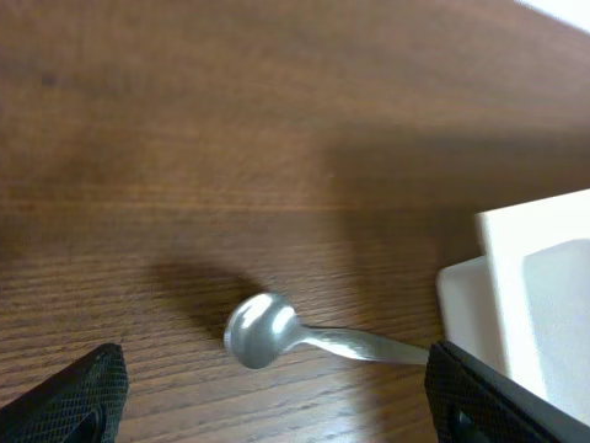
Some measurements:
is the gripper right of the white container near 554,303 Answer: No
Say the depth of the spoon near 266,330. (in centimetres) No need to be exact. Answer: 14
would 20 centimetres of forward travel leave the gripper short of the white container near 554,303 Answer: No
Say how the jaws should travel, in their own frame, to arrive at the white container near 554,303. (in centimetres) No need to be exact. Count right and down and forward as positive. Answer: [14, 5, 9]
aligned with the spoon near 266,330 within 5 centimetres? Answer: Yes
